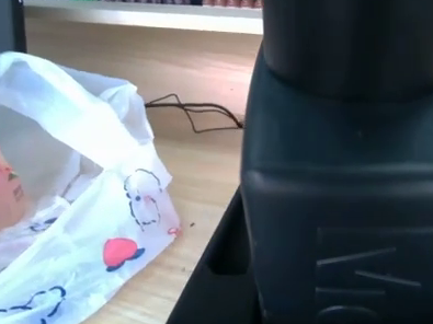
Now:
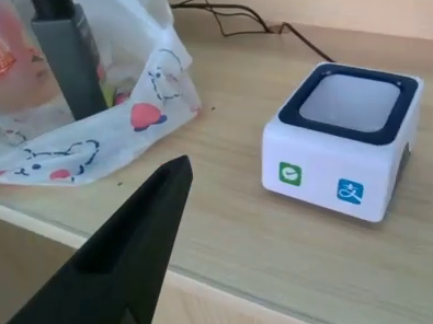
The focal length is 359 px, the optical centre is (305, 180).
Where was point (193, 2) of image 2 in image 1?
[165, 101]
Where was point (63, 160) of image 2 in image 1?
[20, 316]
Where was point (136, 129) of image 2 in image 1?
[109, 269]
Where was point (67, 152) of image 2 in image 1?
[26, 305]
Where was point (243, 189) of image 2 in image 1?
out of view
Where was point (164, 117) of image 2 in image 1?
[142, 250]
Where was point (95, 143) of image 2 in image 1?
[61, 290]
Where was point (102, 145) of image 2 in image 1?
[69, 291]
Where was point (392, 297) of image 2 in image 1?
out of view
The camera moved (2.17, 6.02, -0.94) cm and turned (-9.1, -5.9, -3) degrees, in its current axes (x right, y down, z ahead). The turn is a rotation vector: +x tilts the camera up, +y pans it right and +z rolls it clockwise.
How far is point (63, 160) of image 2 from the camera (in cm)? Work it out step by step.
Match in image 1: (20, 316)
Lens distortion: small
With the camera's turn undone = (20, 316) rotated by (9.1, 5.9, 3) degrees = (81, 235)
Shift in y = 235 - 160 = 75 px
Pixels from centre = 235 - 180 = 55 px
Depth = (focal length × move down - pixels from centre × move ahead) / shift = (359 × 6.02 - 55 × (-0.94)) / 75 = (2161.18 - (-51.7)) / 75 = 2212.88 / 75 = 29.5 cm
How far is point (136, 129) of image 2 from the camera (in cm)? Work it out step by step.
Match in image 1: (109, 269)
Lens distortion: small
With the camera's turn undone = (109, 269) rotated by (9.1, 5.9, 3) degrees = (156, 199)
Shift in y = 199 - 129 = 70 px
Pixels from centre = 199 - 180 = 19 px
Depth = (focal length × move down - pixels from centre × move ahead) / shift = (359 × 6.02 - 19 × (-0.94)) / 70 = (2161.18 - (-17.86)) / 70 = 2179.04 / 70 = 31.1 cm
